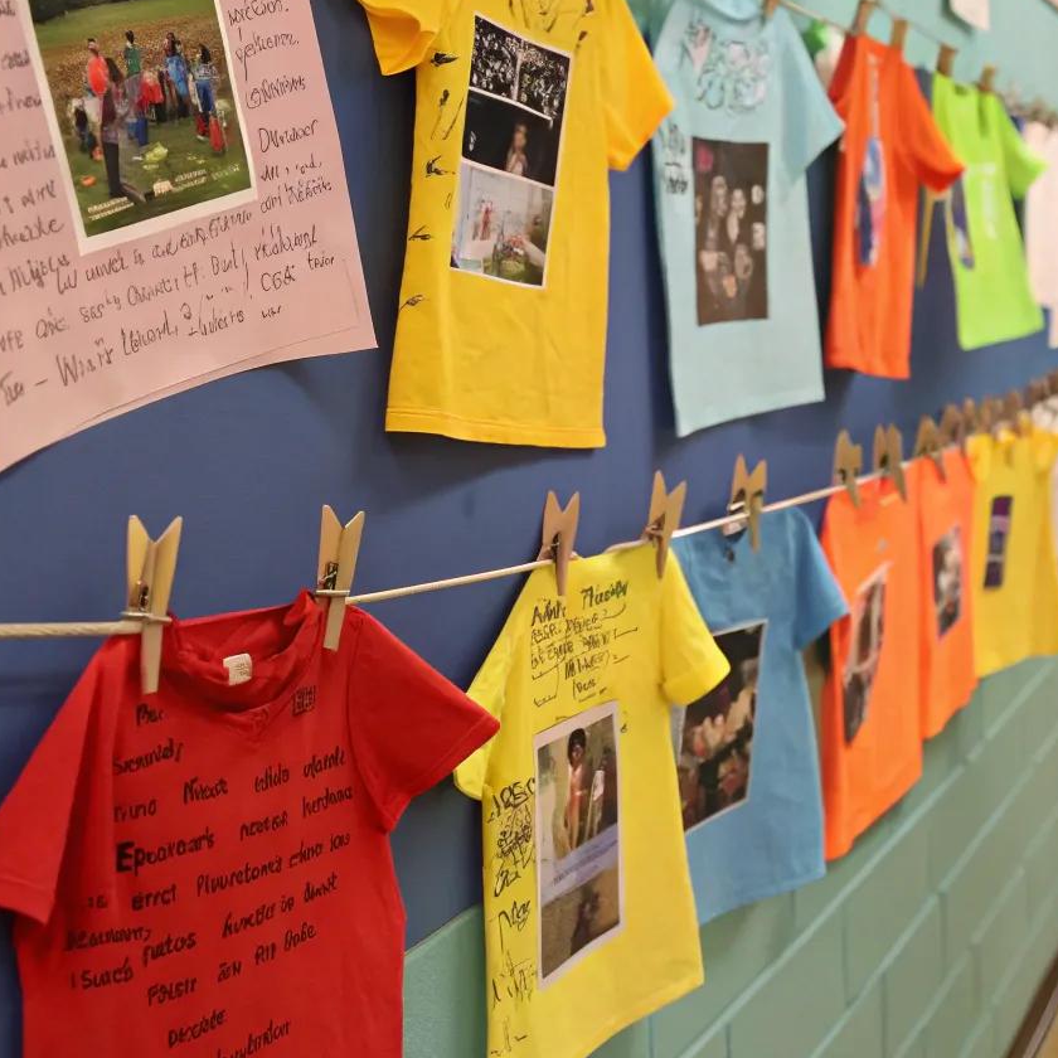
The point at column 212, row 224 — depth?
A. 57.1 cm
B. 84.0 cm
B.
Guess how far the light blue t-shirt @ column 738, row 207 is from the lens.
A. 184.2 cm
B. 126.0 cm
B.
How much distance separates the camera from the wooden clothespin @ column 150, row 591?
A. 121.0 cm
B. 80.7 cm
B.
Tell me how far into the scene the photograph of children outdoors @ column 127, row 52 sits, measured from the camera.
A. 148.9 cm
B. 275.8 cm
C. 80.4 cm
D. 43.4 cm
C.
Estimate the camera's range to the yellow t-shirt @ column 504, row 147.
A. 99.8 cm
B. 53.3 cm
A.
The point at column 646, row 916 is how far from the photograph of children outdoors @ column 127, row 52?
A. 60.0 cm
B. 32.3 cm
A.
